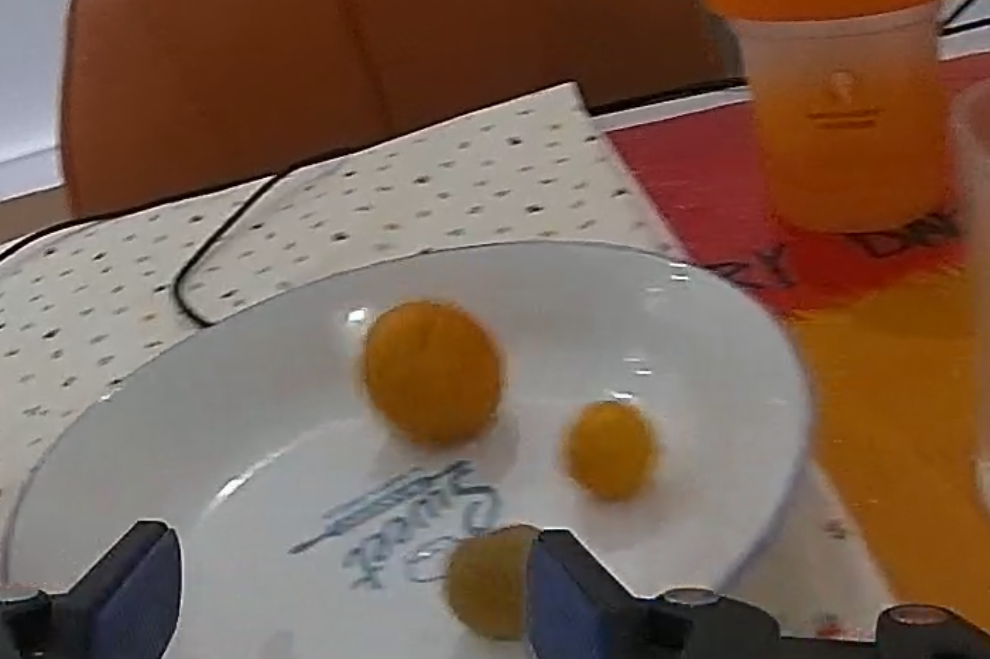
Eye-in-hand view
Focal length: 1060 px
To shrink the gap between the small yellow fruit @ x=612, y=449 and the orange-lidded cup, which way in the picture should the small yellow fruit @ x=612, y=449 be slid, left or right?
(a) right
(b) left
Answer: (a)
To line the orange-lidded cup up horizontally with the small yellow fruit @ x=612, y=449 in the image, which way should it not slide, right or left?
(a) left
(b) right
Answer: (b)
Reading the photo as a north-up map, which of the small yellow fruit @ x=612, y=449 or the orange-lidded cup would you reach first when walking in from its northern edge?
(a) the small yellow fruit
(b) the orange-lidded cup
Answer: (b)
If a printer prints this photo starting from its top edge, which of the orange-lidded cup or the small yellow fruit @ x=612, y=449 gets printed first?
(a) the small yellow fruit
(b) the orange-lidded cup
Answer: (b)
